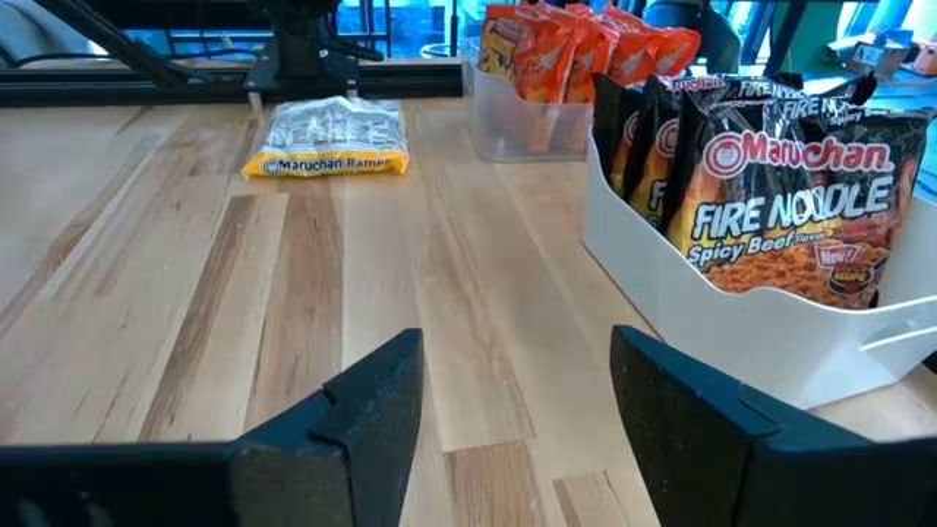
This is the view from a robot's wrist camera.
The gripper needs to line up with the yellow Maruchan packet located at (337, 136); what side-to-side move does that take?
13.2 centimetres left.
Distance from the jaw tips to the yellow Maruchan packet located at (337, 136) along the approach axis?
32.5 centimetres.
